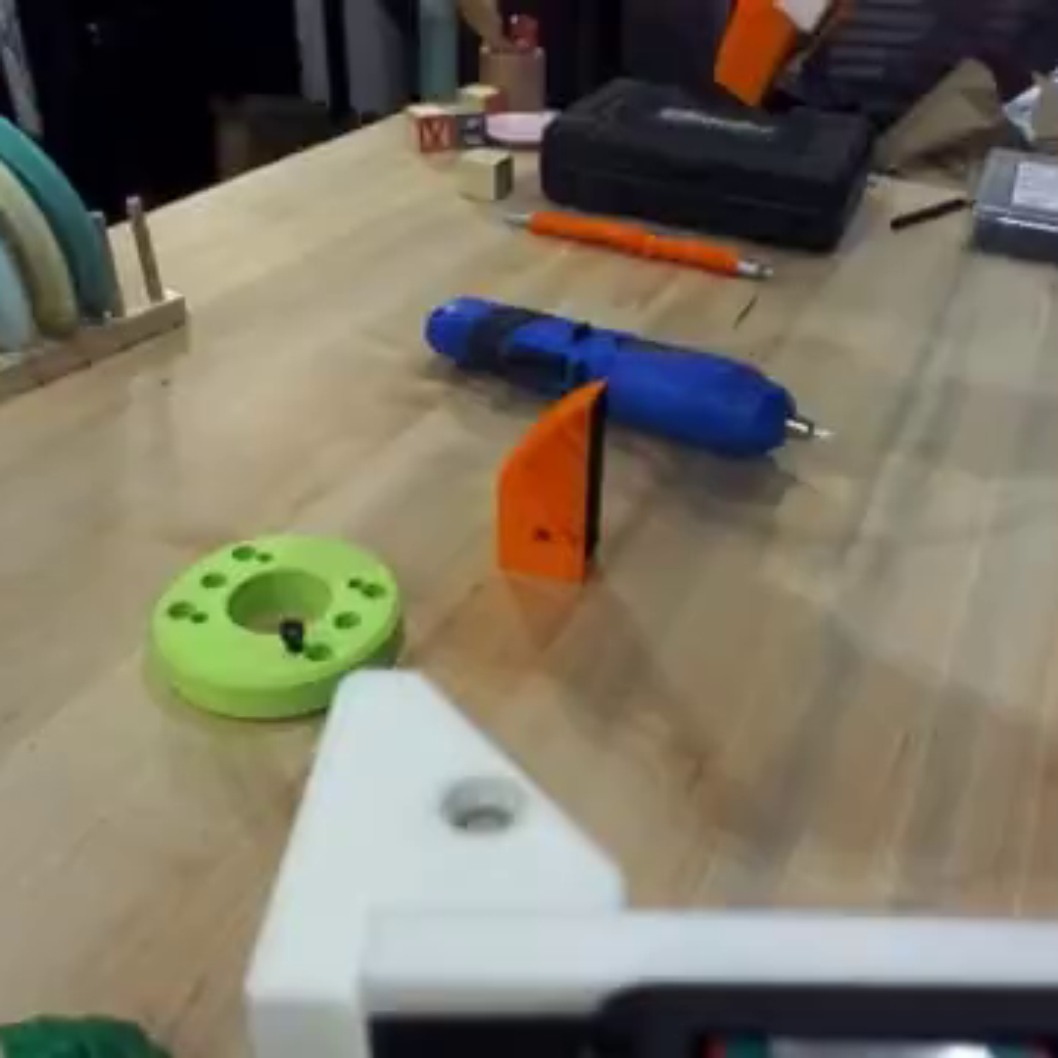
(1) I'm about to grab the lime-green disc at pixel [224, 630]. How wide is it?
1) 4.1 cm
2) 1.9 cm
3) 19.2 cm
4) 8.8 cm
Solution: 4
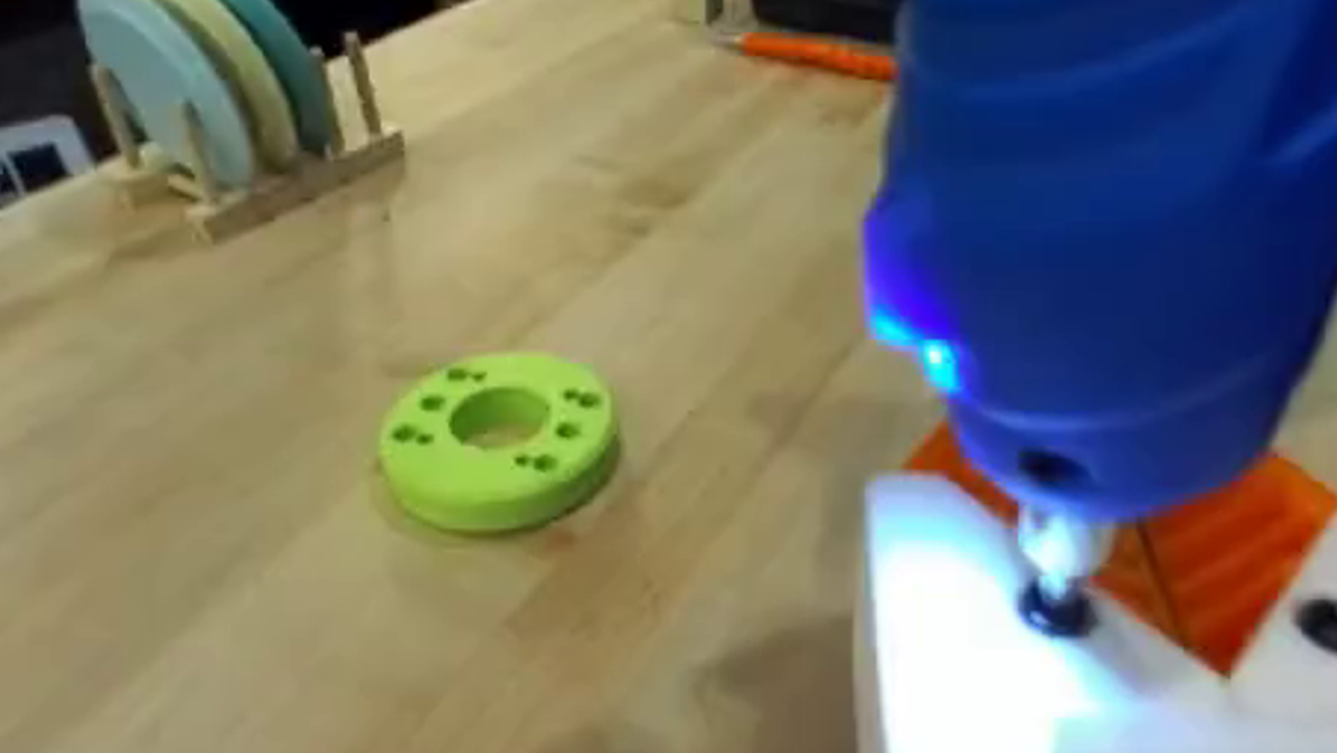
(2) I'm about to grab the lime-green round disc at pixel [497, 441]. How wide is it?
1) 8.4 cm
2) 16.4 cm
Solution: 1
